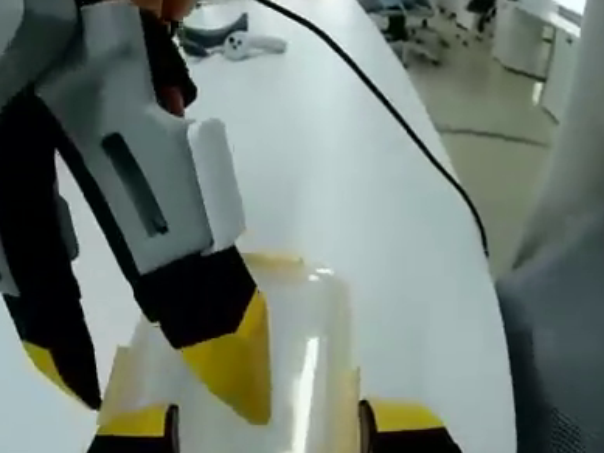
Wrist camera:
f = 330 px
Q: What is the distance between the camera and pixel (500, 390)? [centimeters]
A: 17.8
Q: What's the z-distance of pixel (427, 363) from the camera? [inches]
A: 7.8
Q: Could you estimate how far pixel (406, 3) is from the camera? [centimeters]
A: 210.3
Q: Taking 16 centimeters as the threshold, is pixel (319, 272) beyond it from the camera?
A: yes
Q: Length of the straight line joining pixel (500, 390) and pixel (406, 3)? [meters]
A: 2.792
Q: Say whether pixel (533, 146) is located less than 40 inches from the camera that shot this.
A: no
